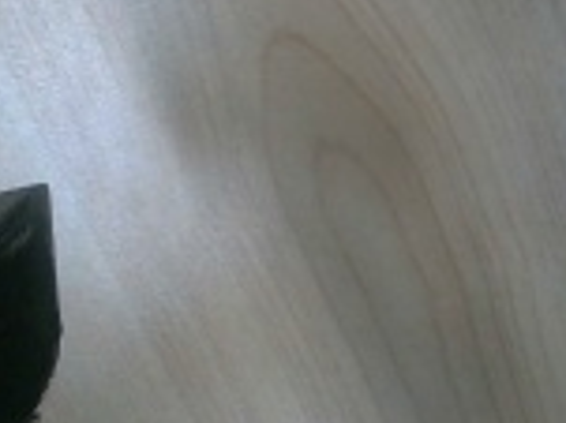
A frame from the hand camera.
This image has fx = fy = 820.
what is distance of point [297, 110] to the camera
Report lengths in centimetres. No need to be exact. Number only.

15

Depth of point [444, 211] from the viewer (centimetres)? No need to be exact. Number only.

15

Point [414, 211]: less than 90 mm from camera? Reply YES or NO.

NO

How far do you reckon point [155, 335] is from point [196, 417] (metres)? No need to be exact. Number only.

0.02

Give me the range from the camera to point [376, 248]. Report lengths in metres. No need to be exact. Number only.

0.15

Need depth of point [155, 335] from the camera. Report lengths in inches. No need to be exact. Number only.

6

